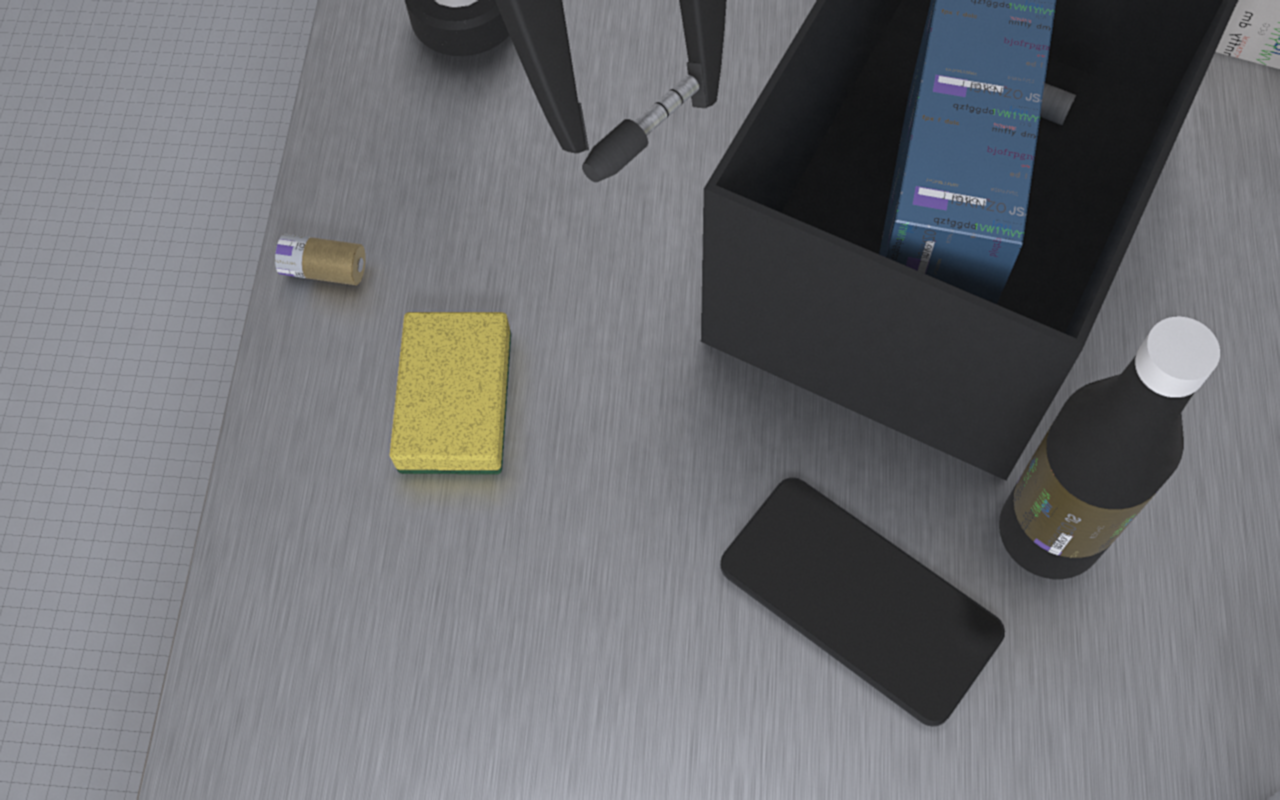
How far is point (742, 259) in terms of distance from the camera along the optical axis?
28.91 inches

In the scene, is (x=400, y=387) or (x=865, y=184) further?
(x=865, y=184)

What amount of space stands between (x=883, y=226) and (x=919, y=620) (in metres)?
0.258

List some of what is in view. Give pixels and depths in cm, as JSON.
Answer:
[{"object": "battery", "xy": [320, 259], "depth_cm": 85.2}, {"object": "bottle", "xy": [1107, 454], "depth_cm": 63.9}]

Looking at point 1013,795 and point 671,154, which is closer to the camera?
point 1013,795

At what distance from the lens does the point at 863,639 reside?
758 mm

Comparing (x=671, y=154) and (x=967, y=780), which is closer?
(x=967, y=780)

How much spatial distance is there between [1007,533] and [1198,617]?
11.4cm

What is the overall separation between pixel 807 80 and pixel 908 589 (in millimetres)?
294

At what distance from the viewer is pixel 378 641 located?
0.775m

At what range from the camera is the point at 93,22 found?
6.464 ft

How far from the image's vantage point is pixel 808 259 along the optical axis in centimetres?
70.1

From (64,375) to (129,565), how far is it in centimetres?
27.9

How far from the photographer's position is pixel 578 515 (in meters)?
0.802

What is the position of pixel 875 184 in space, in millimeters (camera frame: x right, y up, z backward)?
(152, 139, -887)

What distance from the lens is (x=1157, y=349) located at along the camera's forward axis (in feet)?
1.902

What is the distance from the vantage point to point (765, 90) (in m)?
0.716

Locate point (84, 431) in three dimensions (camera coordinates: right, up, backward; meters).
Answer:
(-0.687, -0.039, -1.701)
